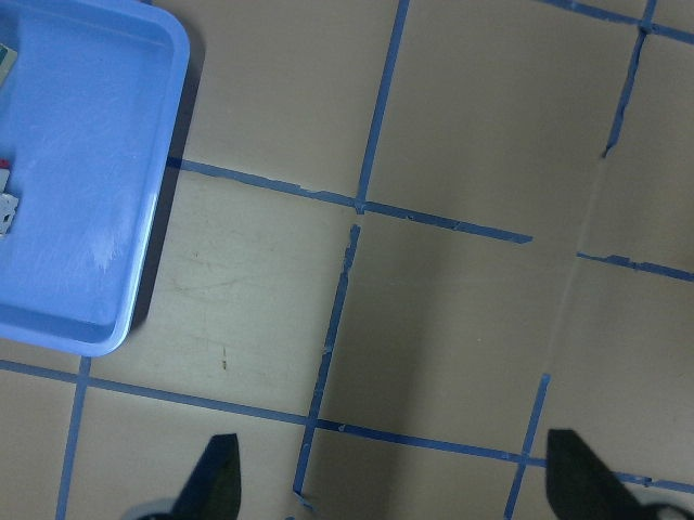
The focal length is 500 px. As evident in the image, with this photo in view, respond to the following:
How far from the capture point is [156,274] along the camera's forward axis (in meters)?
0.509

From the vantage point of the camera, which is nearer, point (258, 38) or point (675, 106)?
point (258, 38)

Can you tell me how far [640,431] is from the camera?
1.865ft

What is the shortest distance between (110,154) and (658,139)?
561mm

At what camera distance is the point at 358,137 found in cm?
50.6

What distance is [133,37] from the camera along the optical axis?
0.475m

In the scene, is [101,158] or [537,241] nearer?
[101,158]

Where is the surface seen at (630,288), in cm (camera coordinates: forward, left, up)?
(54.6, -30.4, -3.2)

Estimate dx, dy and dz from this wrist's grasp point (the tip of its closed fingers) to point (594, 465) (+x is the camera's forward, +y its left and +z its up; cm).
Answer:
(-3.9, -4.7, 0.8)

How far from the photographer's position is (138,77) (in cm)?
48.1

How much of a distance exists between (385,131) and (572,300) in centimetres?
27.1

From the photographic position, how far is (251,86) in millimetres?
493

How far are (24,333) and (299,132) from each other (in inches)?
13.07

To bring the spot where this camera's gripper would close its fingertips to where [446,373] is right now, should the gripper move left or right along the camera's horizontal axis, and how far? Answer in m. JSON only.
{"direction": "right", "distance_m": 0.091}

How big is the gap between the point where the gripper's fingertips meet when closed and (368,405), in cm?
39.5

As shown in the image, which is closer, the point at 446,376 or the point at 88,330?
the point at 88,330

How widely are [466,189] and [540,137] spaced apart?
93 mm

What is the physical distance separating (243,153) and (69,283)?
21.7 cm

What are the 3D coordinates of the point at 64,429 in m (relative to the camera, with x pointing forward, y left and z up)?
(0.524, 0.301, -0.179)

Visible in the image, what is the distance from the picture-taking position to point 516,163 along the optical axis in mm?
520

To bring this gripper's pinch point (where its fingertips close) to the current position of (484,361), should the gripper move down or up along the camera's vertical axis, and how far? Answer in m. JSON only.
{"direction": "down", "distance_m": 0.053}

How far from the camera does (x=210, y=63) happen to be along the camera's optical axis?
488 mm

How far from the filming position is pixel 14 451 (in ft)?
1.717

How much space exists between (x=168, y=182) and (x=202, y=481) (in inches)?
16.80

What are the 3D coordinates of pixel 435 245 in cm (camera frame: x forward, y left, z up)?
(52.5, -8.8, 1.4)
